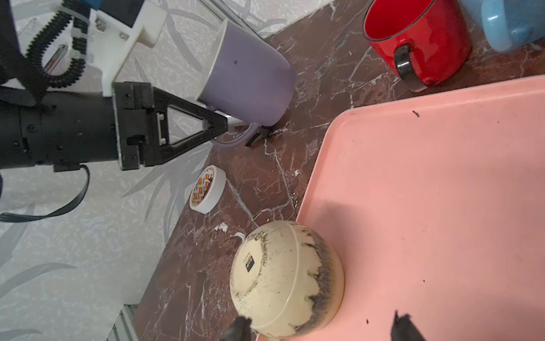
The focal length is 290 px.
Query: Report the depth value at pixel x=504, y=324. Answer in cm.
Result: approximately 17.5 cm
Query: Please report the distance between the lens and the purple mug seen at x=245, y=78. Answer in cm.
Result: approximately 29.7 cm
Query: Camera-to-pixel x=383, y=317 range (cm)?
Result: approximately 24.3 cm
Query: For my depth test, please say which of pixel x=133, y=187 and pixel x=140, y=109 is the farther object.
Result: pixel x=133, y=187
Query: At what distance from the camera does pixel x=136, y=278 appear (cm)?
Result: approximately 76.7 cm
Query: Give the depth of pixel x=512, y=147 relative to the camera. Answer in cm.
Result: approximately 21.0 cm
